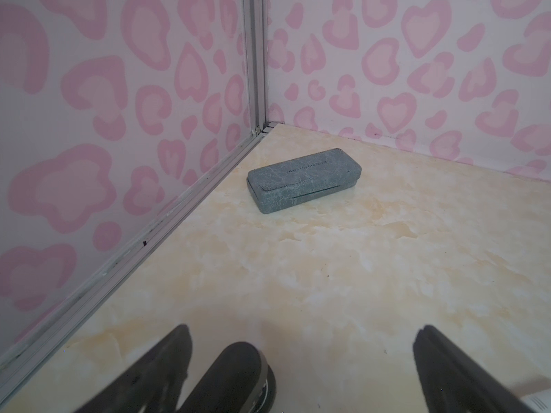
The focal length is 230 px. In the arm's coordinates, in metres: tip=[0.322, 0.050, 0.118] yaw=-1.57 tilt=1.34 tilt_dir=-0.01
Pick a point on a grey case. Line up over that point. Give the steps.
Grey case: at (303, 181)
Going straight down, the gripper lands at: (287, 411)
Gap right in the image ≈ 0.009 m
Gap up in the image ≈ 0.218 m
Image right, in the arm's axes = (cos(yaw), sin(yaw)) = (cos(-1.57), sin(-1.57)) = (0.001, -1.000)
Image up, in the arm's axes = (-sin(yaw), cos(yaw)) = (1.000, 0.001)
Move = gap right * image right + gap up * image up = 0.009 * (0.001, -1.000) + 0.218 * (1.000, 0.001) = (0.218, -0.009) m
Target = tip + move = (0.322, 0.050) + (0.218, -0.009) = (0.540, 0.041) m
Length of the move = sqrt(0.218^2 + (-0.009)^2) = 0.218 m
Lined up before moving (within 0.02 m)? 0.218 >= 0.02, so no
